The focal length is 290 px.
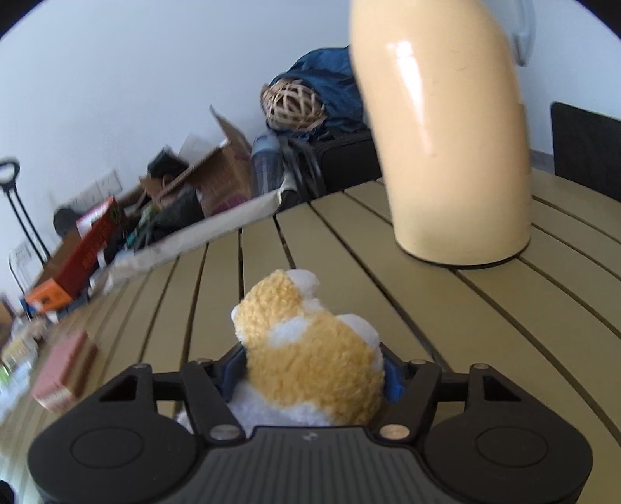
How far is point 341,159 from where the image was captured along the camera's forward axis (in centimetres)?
60.8

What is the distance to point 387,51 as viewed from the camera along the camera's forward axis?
0.147 meters

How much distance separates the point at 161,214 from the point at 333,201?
0.326 meters

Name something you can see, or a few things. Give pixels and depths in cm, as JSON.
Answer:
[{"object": "plush toy", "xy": [310, 360], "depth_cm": 10.5}, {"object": "cream bin", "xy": [446, 147], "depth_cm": 16.8}]

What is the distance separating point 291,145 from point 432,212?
1.377 feet

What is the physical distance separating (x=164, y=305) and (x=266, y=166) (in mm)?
380

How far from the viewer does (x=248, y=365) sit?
116 millimetres

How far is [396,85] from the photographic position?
0.527ft

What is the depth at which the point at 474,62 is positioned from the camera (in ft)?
0.407

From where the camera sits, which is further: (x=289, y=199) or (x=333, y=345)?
(x=289, y=199)

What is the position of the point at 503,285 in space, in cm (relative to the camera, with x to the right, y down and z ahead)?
(14.5, 0.4, 18.3)

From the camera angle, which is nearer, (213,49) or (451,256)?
(451,256)

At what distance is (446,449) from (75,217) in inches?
46.46

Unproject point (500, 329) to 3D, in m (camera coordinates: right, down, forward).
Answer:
(0.121, 0.032, 0.155)

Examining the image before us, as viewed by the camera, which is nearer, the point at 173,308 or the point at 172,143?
the point at 173,308

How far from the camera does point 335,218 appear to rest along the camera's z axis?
0.377m

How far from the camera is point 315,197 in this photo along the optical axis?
471mm

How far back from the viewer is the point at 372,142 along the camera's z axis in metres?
0.631
